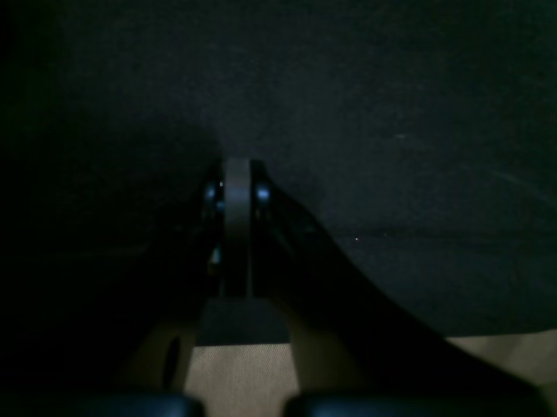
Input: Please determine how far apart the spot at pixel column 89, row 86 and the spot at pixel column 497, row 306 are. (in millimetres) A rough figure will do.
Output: 215
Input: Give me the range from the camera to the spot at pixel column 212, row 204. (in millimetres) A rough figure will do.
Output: 88
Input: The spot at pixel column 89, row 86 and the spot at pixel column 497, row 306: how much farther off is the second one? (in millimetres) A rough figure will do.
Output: 66
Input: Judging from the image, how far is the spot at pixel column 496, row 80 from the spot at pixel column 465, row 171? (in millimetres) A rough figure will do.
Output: 41
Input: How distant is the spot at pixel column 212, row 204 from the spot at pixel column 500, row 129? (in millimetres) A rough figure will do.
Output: 139
